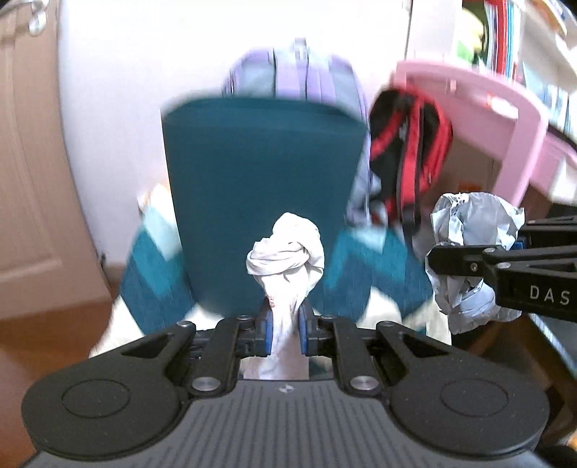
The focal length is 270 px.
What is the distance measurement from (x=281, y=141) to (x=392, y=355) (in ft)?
0.644

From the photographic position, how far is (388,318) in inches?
17.48

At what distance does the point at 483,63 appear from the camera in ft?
1.550

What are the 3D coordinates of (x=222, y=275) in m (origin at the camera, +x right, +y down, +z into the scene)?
(-0.078, 0.045, 0.330)

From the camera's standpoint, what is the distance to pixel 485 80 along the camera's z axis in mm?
345

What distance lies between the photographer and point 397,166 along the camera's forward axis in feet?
1.918

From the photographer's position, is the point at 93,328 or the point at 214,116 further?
the point at 93,328

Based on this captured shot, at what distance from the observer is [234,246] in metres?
0.300

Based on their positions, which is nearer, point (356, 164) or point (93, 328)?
point (356, 164)

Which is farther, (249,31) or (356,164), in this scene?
(249,31)

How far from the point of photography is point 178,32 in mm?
488

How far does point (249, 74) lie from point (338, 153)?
1.376 feet

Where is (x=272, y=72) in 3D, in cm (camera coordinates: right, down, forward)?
(-2.8, -37.4, 51.9)

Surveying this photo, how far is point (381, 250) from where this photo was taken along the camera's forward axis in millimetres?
561

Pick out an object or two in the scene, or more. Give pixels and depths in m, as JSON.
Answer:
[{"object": "teal bin", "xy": [263, 172], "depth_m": 0.244}, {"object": "white crumpled wad", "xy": [286, 252], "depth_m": 0.146}]

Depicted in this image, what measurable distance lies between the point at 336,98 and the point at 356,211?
0.881 feet

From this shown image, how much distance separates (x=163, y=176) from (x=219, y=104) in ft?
1.383

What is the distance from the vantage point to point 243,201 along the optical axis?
0.262 m
